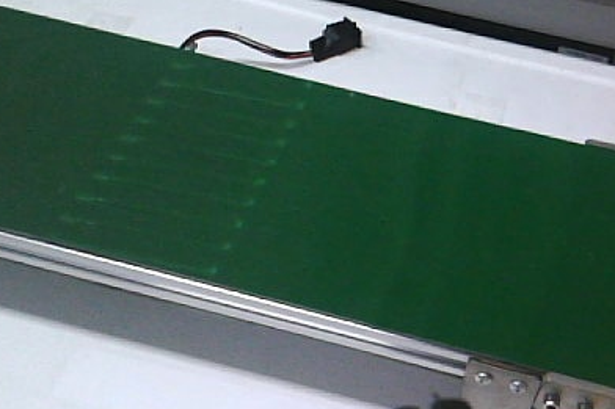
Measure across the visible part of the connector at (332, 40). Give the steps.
Real size ≈ 3.9 cm
Opposite edges: (311, 50), (358, 29)
Apparent size = sqrt((358 - 311)^2 + (50 - 29)^2) = 51 px
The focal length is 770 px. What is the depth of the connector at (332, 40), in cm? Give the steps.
Distance = focal length * real size / apparent size = 770 * 3.9 / 51 = 58.9 cm
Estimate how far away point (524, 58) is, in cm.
58.1
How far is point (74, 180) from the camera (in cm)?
38.0
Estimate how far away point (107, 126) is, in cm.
40.5
